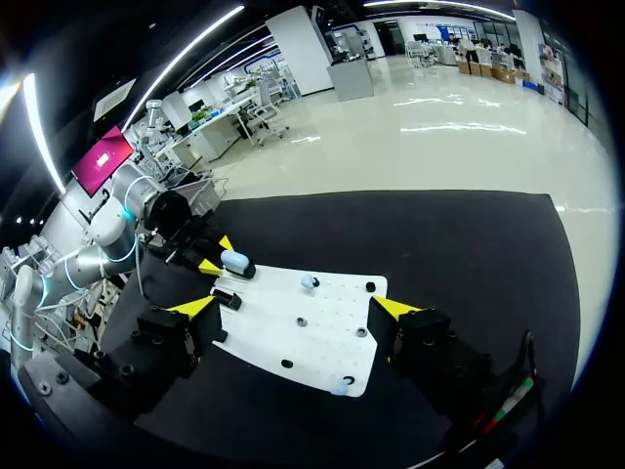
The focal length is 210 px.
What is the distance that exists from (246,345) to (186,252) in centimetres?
18.9

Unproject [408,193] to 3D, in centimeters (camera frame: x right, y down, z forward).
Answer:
(19.7, -6.3, 33.9)

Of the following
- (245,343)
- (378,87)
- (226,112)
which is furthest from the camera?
(378,87)

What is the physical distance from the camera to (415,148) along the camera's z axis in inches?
65.85

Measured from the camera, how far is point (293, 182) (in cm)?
202.9

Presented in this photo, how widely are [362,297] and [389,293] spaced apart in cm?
3.6

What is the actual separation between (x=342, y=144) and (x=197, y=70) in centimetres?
512.8

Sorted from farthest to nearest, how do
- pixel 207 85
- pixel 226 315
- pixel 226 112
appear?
pixel 207 85, pixel 226 112, pixel 226 315

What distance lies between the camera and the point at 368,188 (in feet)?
5.128

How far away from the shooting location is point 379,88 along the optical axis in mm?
3368

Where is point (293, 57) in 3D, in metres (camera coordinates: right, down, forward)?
(-0.182, -4.086, 3.673)

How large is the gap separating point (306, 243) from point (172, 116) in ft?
20.464

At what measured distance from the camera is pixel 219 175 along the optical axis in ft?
9.863

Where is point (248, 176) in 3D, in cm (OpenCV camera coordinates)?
(-66.9, -66.3, 252.4)

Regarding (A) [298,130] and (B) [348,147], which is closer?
(B) [348,147]

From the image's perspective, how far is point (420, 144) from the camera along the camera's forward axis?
1680 mm

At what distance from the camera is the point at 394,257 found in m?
0.274

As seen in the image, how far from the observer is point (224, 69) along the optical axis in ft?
14.999

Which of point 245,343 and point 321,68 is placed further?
point 321,68

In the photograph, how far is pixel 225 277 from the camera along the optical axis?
1.187ft

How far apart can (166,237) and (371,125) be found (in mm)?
2633

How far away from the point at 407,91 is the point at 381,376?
4240 mm

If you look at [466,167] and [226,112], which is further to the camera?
[226,112]
